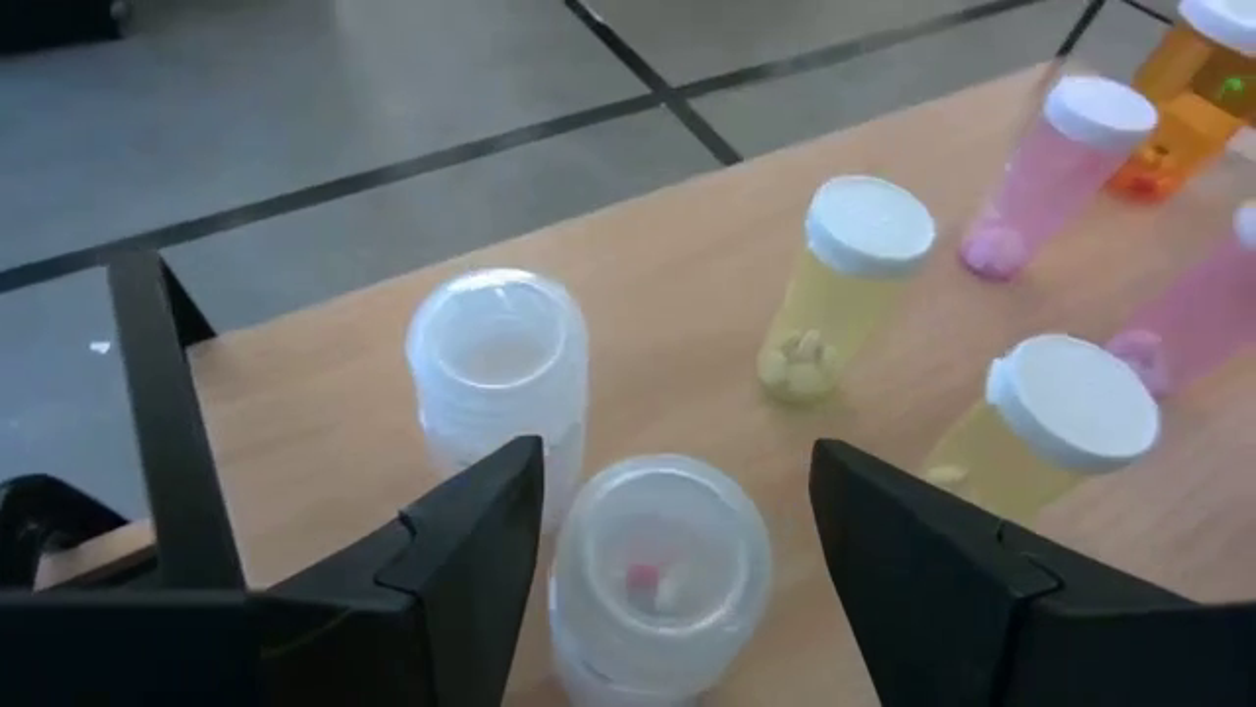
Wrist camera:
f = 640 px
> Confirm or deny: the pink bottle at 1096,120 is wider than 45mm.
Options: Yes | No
No
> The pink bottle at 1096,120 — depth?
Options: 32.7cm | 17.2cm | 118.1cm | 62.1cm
17.2cm
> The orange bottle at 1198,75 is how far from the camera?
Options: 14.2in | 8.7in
8.7in
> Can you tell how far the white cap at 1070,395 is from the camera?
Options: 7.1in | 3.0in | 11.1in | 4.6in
4.6in
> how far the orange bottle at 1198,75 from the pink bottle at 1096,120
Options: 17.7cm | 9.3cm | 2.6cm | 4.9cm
9.3cm
